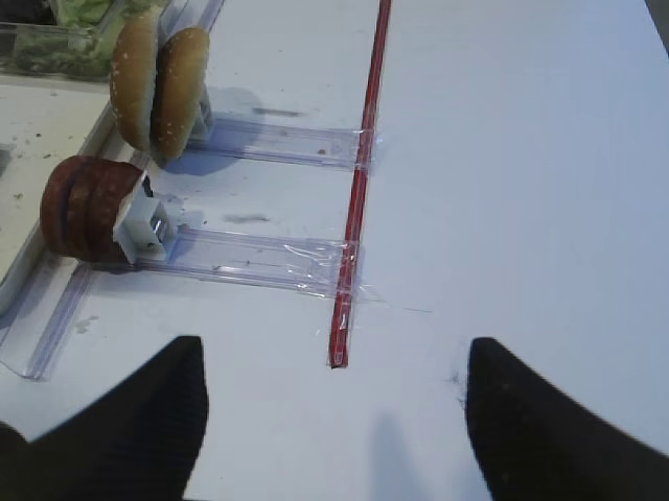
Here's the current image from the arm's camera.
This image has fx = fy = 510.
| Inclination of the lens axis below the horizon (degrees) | 56 |
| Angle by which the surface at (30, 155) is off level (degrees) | 1 |
